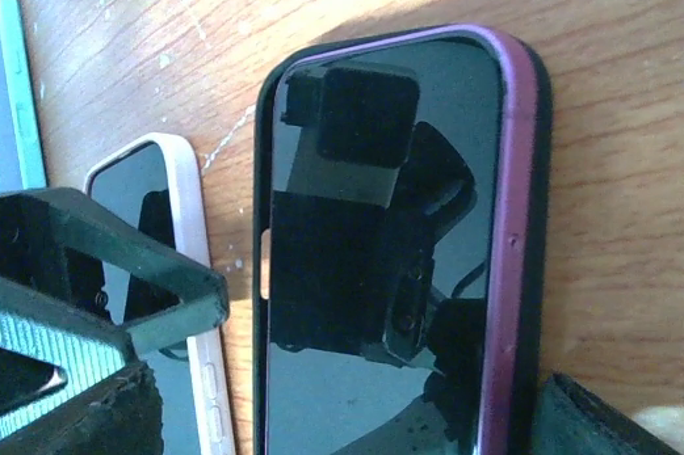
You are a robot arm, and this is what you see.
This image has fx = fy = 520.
<question>To bring the glossy case located at (516, 282) to the phone located at (402, 144), is the motion to the right or to the left in the image? Format: JSON</question>
<answer>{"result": "left"}</answer>
<question>What vertical direction in the picture is the glossy case located at (516, 282) from the phone located at (402, 144), up or down? Format: JSON</question>
<answer>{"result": "down"}</answer>
